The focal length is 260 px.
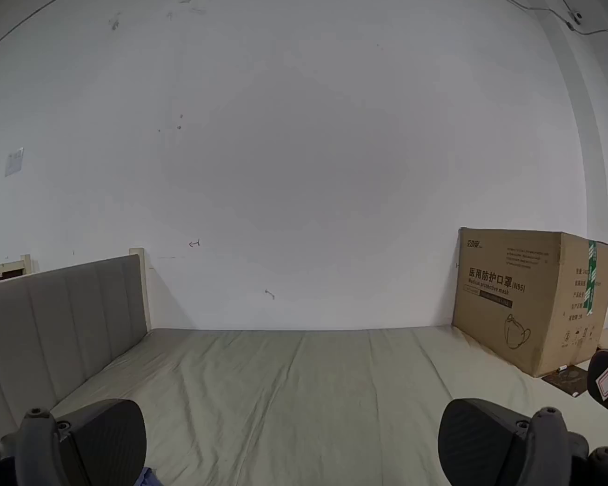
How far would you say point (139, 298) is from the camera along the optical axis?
3.198 feet

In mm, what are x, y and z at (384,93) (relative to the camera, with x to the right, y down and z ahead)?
(386, -730, 1124)

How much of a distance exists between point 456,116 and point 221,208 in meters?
1.25

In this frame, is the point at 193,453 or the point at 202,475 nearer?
the point at 202,475

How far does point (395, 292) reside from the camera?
3.832 feet

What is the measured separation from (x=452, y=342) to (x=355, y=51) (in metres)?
1.42

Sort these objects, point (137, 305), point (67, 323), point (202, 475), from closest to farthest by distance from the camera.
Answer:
point (202, 475), point (67, 323), point (137, 305)

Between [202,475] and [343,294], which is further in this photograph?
[343,294]

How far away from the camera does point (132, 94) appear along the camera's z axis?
3.395ft

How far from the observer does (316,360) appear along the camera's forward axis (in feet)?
2.71

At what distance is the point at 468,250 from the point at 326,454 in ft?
3.64

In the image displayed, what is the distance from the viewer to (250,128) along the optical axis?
109.2 cm

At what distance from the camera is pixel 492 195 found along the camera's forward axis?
1.19 metres

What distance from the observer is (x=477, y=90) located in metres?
1.15

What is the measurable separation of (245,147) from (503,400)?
4.264 ft

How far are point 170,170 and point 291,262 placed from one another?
68.5cm

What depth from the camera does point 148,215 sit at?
1.07 metres

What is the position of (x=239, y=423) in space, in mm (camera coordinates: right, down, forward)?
(-143, 400, 483)

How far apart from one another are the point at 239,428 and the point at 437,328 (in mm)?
1026

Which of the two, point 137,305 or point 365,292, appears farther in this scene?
point 365,292

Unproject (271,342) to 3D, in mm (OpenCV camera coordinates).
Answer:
(-126, 385, 975)

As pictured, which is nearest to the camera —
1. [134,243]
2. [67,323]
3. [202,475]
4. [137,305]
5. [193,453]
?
[202,475]

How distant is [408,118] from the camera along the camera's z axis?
1138mm
